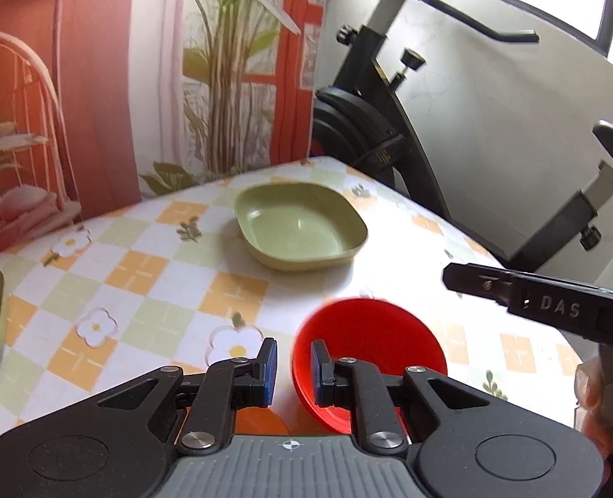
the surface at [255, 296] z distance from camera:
31.6 cm.
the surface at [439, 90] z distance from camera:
83.1 cm.
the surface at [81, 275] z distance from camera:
29.2 cm.
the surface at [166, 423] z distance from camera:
6.9 cm.
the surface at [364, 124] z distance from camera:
72.3 cm.
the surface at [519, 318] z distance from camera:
35.8 cm.
